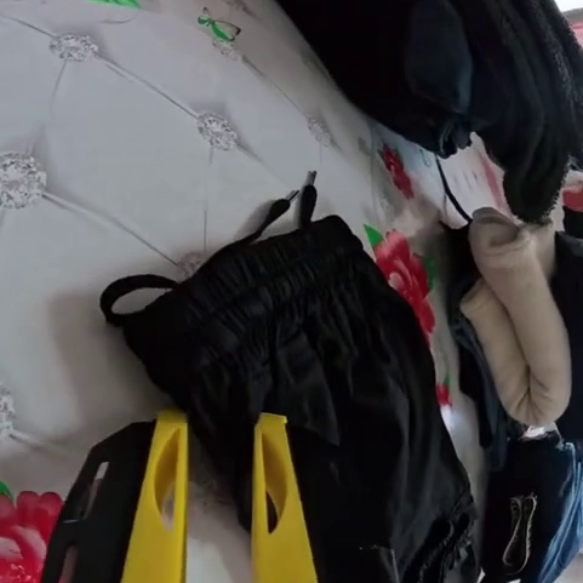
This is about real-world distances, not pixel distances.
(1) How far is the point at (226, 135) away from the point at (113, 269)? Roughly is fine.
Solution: approximately 14 cm
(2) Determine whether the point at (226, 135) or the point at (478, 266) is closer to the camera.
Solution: the point at (226, 135)
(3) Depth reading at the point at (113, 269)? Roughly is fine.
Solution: approximately 16 cm
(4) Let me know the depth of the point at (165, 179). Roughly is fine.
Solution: approximately 20 cm
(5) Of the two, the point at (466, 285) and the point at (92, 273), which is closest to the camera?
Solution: the point at (92, 273)
